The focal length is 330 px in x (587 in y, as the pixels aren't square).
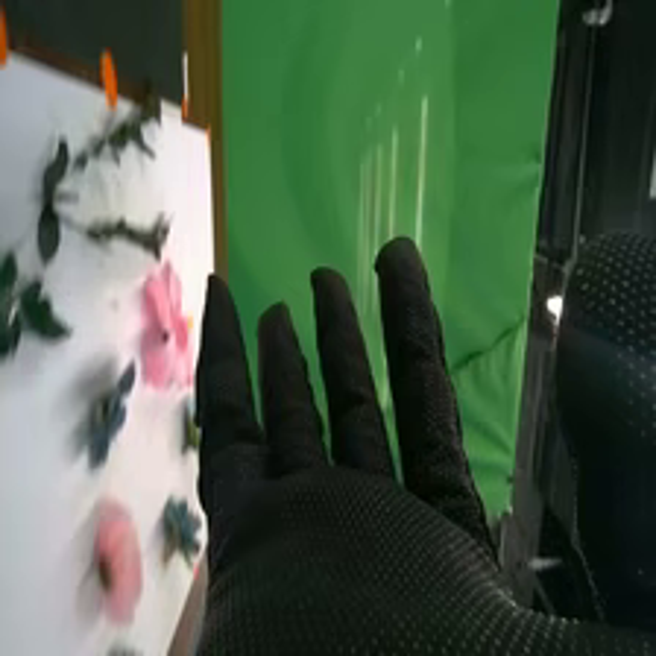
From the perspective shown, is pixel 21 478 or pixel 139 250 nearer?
pixel 21 478

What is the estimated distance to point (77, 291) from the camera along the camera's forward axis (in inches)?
8.19

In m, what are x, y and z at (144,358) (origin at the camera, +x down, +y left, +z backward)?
(0.016, 0.160, -0.283)

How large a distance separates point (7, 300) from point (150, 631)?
0.216 metres

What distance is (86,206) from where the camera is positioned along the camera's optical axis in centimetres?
21.4

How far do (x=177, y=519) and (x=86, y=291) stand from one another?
0.558 ft

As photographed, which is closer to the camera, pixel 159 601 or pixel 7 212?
pixel 7 212

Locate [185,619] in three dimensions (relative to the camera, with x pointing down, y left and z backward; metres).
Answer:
(0.188, 0.165, -0.373)

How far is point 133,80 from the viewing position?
265 millimetres

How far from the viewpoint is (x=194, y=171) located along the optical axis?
397 millimetres

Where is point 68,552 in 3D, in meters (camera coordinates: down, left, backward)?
(0.080, 0.165, -0.206)

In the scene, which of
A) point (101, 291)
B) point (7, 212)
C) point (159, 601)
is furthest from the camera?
point (159, 601)

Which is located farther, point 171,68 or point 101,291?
point 171,68

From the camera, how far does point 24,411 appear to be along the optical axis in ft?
0.570

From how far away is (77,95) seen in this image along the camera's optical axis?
20.6 centimetres

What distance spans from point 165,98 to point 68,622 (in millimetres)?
257

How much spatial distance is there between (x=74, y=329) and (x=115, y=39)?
12.7 cm

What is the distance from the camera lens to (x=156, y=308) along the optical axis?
29.8 cm

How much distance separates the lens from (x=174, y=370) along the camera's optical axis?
1.044ft

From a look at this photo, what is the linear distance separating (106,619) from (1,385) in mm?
131

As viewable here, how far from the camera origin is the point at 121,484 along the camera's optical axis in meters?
0.255

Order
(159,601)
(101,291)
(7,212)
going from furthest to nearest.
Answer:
(159,601)
(101,291)
(7,212)

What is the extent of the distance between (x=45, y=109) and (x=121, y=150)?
0.223 feet
